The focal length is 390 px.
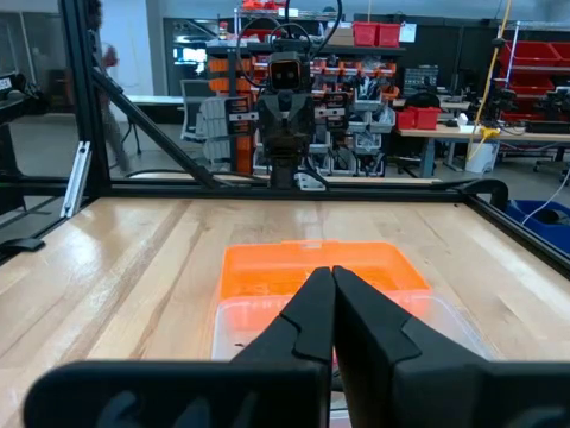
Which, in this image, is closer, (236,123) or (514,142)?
(236,123)

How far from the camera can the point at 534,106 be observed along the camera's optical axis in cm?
275.2

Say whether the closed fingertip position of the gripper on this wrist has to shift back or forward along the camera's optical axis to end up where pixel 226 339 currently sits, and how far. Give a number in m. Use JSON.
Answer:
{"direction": "forward", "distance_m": 0.232}

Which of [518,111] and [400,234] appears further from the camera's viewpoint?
[518,111]

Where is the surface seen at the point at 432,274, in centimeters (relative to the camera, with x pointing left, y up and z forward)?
(-18.8, -7.6, 48.2)

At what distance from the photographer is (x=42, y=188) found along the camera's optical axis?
0.75 metres

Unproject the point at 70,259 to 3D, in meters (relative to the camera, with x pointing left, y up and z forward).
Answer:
(0.281, -0.060, 0.505)

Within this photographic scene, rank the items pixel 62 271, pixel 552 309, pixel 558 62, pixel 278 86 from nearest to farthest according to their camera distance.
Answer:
pixel 552 309
pixel 62 271
pixel 278 86
pixel 558 62

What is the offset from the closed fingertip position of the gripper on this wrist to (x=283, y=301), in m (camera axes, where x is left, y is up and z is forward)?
(0.014, -0.064, 0.257)

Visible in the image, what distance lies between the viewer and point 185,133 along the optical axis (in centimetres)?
345.7

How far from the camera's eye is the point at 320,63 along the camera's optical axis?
2.13 metres

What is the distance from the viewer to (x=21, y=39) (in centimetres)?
427.5

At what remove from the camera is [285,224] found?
2.079 ft

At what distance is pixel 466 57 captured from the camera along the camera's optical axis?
11.754ft

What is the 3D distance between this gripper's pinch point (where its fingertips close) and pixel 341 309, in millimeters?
25

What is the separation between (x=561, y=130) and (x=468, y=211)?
218.6 cm

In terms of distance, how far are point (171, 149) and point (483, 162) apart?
3373 millimetres

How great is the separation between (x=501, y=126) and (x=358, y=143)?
0.92 m

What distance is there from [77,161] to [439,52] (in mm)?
3691

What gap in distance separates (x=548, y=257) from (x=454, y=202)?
25.0 cm

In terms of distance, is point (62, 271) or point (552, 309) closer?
point (552, 309)

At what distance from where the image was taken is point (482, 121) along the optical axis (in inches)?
88.69

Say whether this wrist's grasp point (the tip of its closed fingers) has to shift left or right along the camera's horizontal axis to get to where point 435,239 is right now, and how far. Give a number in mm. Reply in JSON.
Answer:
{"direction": "right", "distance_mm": 219}

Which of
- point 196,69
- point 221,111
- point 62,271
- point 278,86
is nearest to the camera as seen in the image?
point 62,271

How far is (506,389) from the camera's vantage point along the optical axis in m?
0.03

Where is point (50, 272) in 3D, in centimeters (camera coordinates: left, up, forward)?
(28.7, -7.2, 47.2)

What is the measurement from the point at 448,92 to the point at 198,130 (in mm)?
2339
